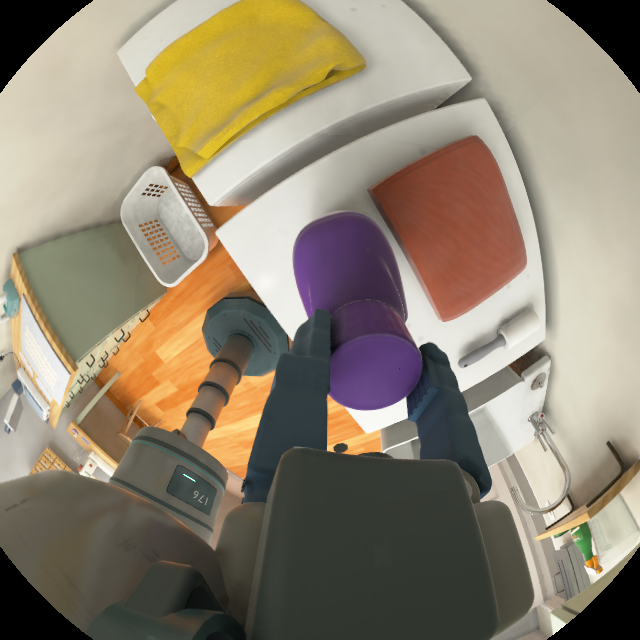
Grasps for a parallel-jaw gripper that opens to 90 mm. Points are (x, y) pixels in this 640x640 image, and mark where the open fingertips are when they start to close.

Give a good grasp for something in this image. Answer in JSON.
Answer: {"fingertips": [[501, 320], [503, 351]]}

